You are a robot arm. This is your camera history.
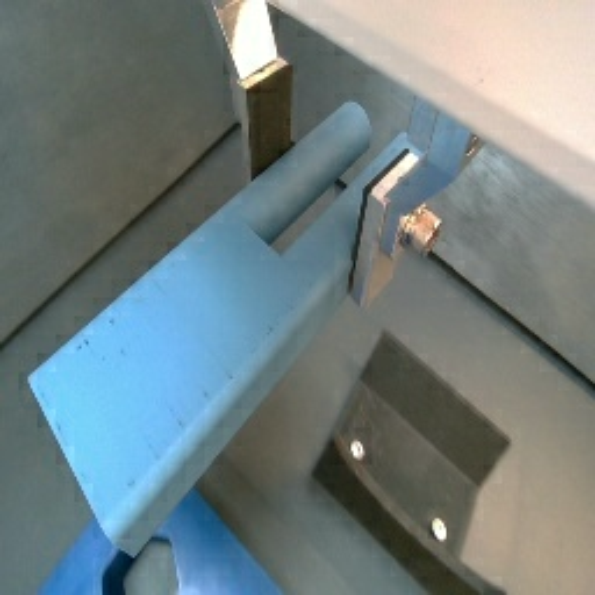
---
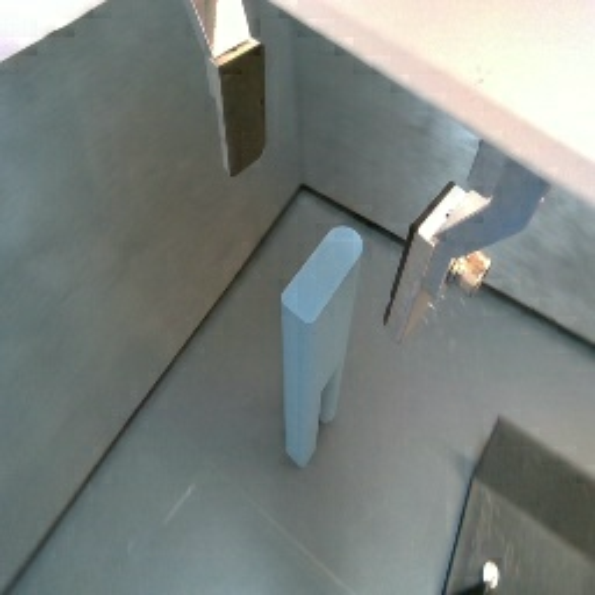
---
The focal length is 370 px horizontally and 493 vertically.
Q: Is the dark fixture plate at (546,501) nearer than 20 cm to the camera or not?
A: No.
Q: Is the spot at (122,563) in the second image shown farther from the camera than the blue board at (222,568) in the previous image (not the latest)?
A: Yes.
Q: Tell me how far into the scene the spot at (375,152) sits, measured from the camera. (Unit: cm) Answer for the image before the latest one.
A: 40.9
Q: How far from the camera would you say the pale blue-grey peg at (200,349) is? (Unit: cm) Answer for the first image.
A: 11.5
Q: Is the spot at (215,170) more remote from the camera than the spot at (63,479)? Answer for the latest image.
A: Yes.
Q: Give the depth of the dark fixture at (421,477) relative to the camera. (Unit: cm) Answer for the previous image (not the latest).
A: 29.7
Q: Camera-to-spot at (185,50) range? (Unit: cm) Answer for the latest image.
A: 34.4
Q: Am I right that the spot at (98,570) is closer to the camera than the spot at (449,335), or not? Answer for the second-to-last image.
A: Yes.
